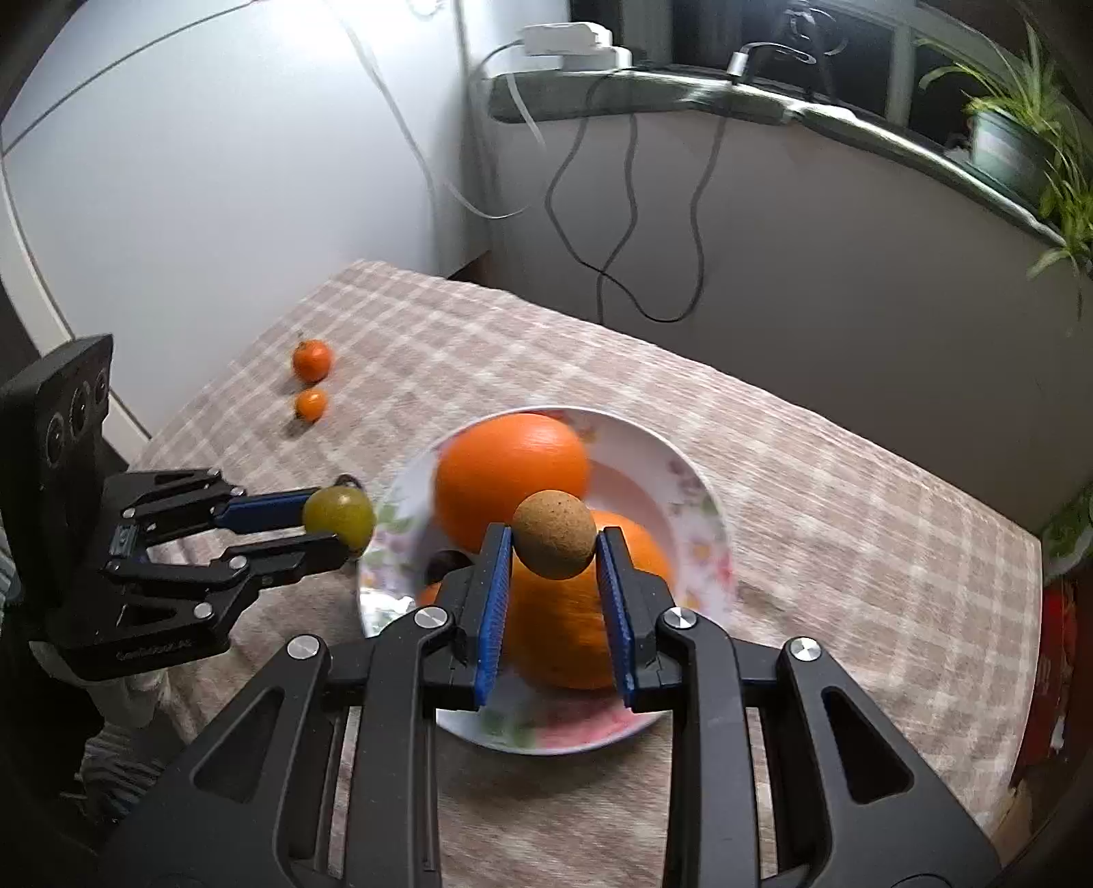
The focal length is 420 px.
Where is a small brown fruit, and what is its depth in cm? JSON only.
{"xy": [553, 524], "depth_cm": 11.7}
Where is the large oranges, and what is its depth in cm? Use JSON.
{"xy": [513, 470], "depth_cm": 17.3}
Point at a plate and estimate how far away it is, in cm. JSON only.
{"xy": [690, 492], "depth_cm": 20.1}
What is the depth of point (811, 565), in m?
0.20
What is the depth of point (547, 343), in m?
0.33
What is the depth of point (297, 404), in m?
0.28
